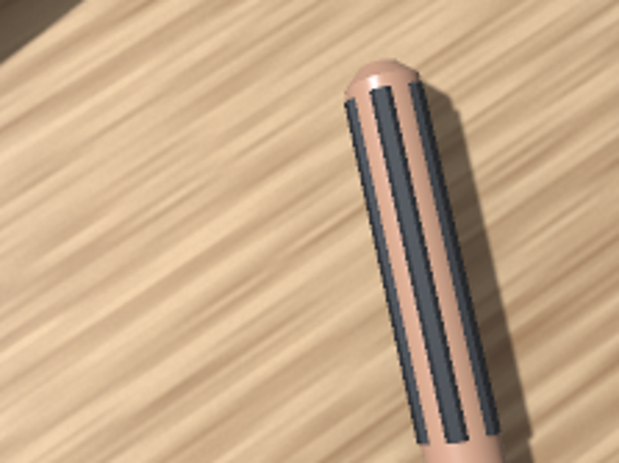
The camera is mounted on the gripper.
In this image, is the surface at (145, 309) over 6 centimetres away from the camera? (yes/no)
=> Yes
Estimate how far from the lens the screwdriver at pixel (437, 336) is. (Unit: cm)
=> The screwdriver at pixel (437, 336) is at a depth of 13.1 centimetres.
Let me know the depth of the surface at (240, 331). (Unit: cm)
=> The surface at (240, 331) appears at a camera distance of 13.8 centimetres.
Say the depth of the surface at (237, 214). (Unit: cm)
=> The surface at (237, 214) has a depth from the camera of 14.1 centimetres.
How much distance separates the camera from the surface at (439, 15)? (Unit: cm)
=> The camera depth at the surface at (439, 15) is 15.2 centimetres.
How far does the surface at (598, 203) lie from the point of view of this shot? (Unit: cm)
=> In camera coordinates, the surface at (598, 203) has a depth of 15.3 centimetres.
